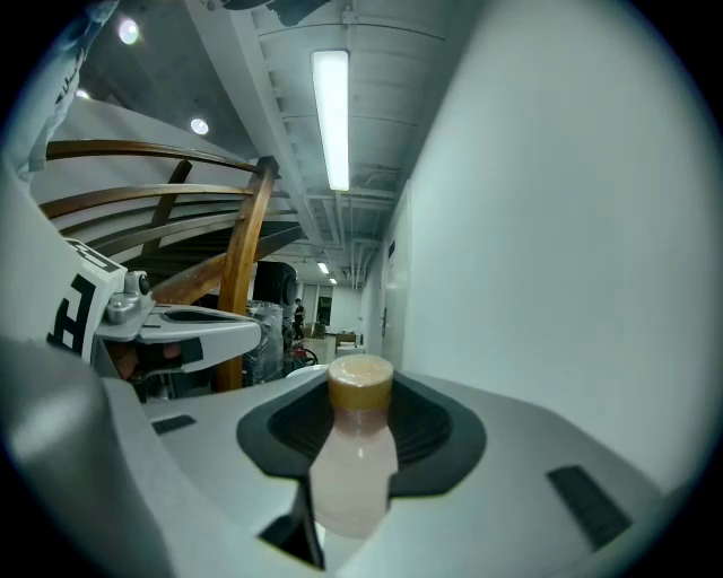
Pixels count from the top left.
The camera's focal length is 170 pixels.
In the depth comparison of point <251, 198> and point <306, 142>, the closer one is point <251, 198>.
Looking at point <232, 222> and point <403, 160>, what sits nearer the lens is point <232, 222>.
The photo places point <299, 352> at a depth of 177.0cm.
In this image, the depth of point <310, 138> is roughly 100.1cm.
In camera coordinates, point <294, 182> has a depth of 125.2cm.
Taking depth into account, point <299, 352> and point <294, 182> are 170.2cm apart.
